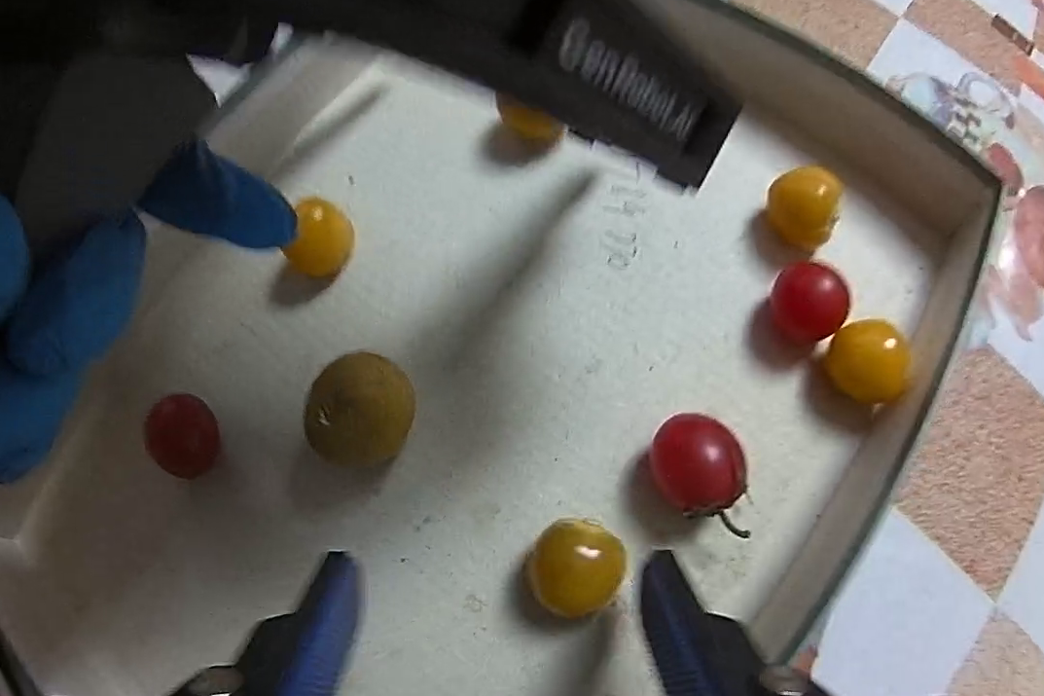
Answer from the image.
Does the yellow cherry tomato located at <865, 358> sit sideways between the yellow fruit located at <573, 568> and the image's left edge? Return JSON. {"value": "no"}
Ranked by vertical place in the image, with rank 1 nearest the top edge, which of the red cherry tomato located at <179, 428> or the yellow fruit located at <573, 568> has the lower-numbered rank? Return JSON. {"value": "the red cherry tomato"}
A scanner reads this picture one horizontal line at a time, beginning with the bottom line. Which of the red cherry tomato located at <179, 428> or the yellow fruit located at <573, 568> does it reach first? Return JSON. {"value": "the yellow fruit"}
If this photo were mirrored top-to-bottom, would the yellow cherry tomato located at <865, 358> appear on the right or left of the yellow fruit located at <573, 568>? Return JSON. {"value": "right"}
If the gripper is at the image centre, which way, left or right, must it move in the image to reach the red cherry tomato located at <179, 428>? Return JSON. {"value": "left"}
